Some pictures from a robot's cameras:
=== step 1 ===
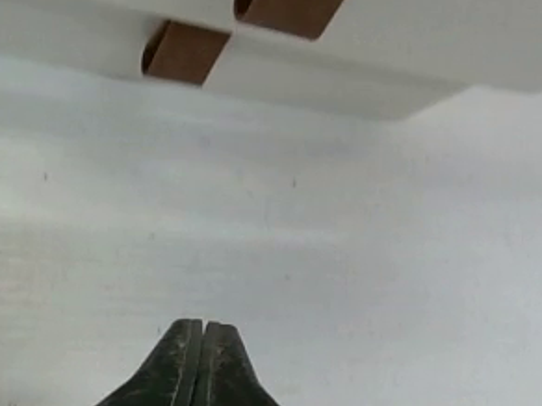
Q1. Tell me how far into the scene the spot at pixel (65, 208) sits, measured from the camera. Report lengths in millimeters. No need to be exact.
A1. about 251 mm

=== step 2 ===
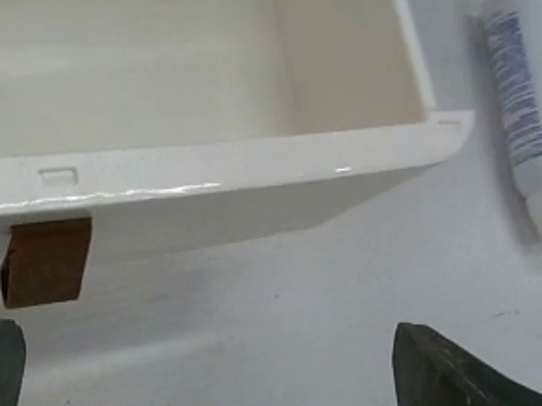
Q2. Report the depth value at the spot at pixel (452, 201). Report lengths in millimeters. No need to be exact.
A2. about 424 mm

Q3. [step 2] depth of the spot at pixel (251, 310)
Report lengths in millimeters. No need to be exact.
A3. about 344 mm

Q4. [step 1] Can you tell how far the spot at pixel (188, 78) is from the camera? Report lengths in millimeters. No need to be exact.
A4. about 247 mm

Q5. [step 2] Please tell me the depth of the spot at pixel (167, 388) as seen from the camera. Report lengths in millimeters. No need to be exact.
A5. about 314 mm

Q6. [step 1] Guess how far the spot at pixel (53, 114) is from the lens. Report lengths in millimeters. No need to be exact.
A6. about 256 mm

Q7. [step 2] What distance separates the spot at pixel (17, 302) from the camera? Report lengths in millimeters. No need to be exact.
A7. about 195 mm

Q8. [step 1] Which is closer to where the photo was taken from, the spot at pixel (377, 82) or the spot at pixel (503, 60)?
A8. the spot at pixel (503, 60)

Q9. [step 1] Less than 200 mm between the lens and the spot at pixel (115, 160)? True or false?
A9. false

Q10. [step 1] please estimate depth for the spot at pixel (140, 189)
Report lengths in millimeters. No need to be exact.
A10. about 265 mm

